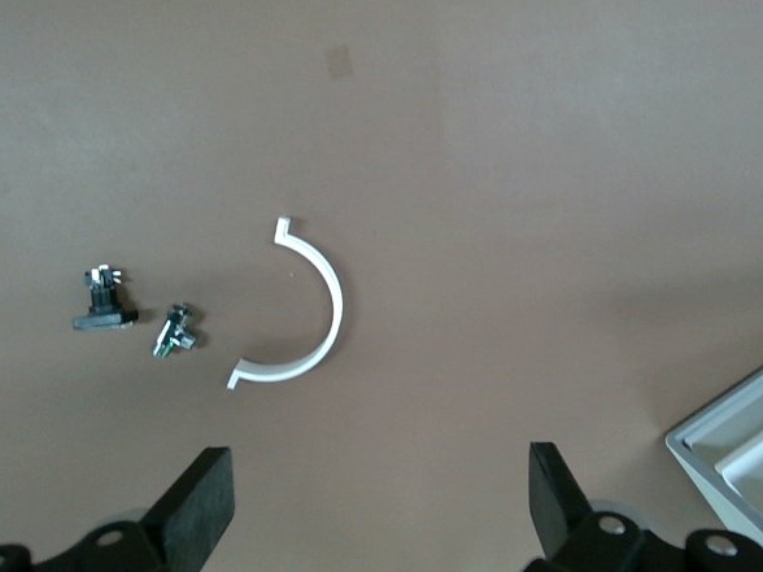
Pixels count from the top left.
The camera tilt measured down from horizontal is 76 deg.
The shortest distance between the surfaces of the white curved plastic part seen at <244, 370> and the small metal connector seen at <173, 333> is 49 mm.
